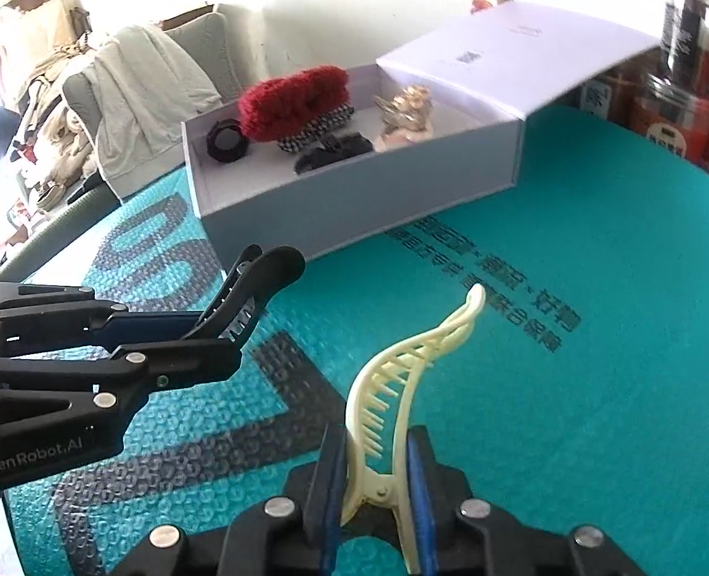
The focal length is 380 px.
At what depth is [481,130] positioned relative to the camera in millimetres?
226

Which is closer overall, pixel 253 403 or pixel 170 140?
pixel 253 403

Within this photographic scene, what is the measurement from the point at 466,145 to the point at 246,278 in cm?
16.4

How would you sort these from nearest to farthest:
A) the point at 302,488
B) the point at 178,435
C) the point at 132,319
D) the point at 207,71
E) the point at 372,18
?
the point at 302,488 → the point at 132,319 → the point at 178,435 → the point at 372,18 → the point at 207,71

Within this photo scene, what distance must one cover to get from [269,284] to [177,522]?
119mm

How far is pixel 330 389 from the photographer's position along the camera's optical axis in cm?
17.4

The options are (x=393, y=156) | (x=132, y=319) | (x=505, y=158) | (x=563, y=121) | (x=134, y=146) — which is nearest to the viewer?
(x=132, y=319)

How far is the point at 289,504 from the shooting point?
75mm

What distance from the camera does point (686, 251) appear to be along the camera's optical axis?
196mm

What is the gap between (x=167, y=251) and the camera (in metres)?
0.278

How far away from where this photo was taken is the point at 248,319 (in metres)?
0.165

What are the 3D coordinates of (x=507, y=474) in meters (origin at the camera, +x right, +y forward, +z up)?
(0.063, 0.133, -0.075)

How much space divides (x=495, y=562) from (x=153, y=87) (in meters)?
1.003

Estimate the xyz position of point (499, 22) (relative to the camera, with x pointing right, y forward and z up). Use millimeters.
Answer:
(156, 330, 309)

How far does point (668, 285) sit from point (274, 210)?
24.9 centimetres

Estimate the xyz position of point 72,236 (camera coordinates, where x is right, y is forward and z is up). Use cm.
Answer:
(-72.6, 77.4, 15.6)

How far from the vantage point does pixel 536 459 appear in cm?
13.4

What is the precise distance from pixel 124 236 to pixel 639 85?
50.4 cm

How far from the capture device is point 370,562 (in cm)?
11.6

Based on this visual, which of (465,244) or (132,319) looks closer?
(132,319)

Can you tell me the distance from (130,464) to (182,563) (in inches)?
5.14

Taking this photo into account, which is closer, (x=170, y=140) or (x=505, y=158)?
(x=505, y=158)

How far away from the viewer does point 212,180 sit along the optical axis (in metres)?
0.341
